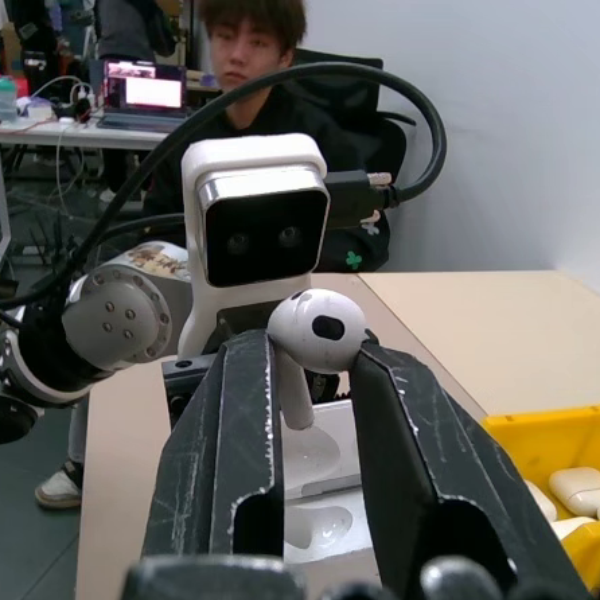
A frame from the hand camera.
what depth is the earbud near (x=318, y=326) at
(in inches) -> 3.8 in
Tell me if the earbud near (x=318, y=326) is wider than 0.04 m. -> No
